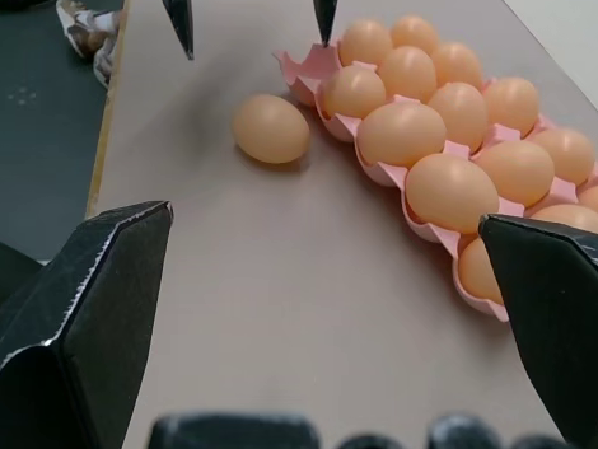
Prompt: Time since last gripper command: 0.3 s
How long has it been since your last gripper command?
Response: It has been 0.3 s since my last gripper command.

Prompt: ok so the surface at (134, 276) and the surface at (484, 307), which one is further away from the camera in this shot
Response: the surface at (484, 307)

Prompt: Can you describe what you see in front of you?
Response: I see a pale tabletop with a pink carton full of brown eggs on the right, and one more egg lying loose on the table beside it. Dark gripper jaws reach in from the left and right edges, and two dark tips show at the top. Past the table's edge at the upper left, there is a dark floor and what looks like part of a shoe.

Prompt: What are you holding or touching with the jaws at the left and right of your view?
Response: Nothing, they're empty.

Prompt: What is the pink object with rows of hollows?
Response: It's an egg carton.

